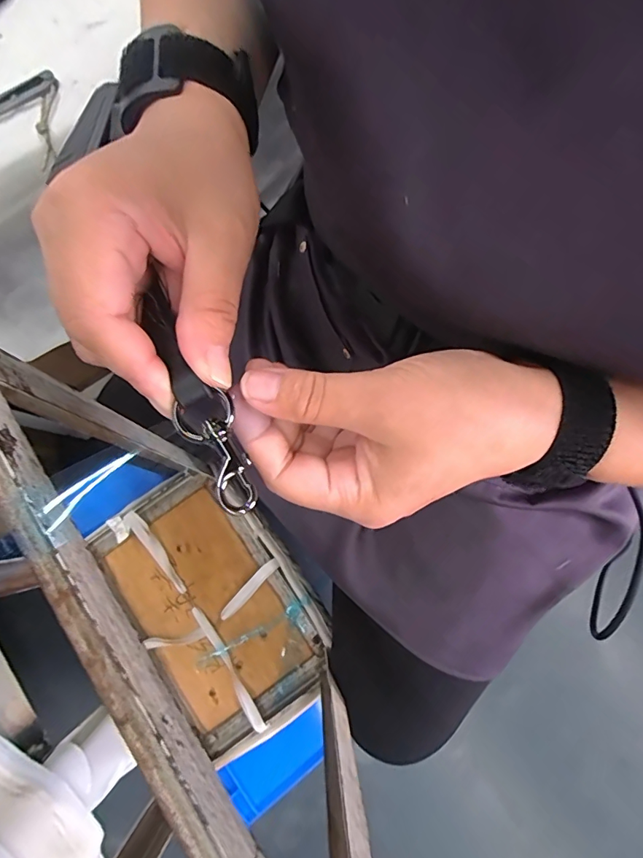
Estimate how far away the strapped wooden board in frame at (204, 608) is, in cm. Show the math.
Endpoints: (152, 490), (284, 709)
Actual span ≈ 33.9 cm
Span in pixels = sqrt((284 - 152)^2 + (709 - 490)^2) = 256 px
Focal length ≈ 450 px
Distance = focal length * actual span / span in pixels = 450 * 33.9 / 256 = 59.6 cm
